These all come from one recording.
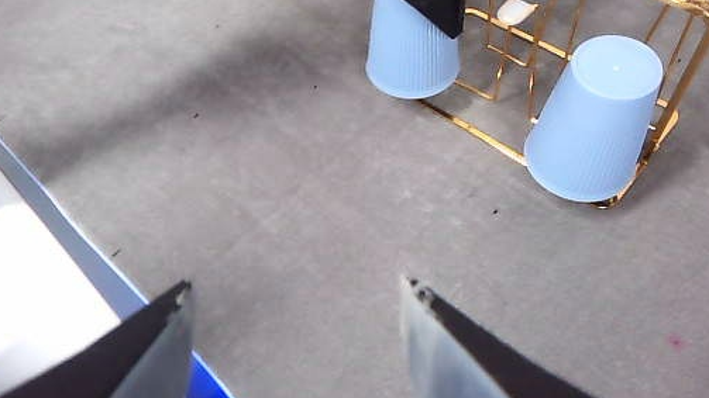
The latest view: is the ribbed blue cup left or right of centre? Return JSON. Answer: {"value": "right"}
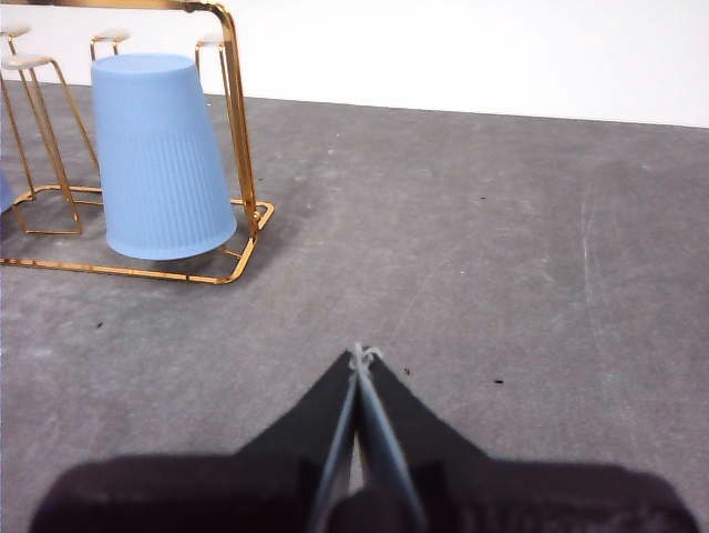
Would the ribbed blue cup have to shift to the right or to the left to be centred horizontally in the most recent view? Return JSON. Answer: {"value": "right"}
